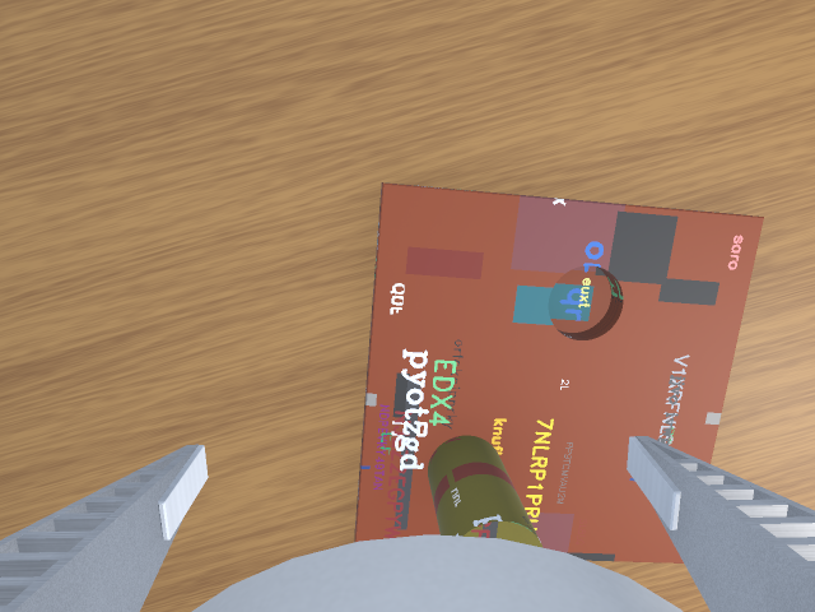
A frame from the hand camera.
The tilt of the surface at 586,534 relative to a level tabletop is 0 degrees.
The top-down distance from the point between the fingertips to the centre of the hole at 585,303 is 3 inches.
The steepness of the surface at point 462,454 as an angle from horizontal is 90 degrees.
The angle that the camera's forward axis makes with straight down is 13 degrees.
